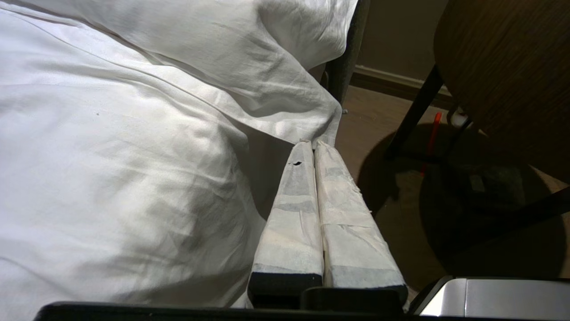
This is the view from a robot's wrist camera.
what is distance of the point at (206,229) to the camera
Answer: 21.5 cm
30 cm — is the point at (101,211) closer than that to the camera? Return a boolean.
Answer: True
depth from camera for the point at (276,91)
Answer: 22.0 cm
Which of these two is further from the camera: the point at (92,118), the point at (18,279)?
Answer: The point at (92,118)
Checking: how far is the point at (264,33) from my camera right now?
Answer: 19.7 cm
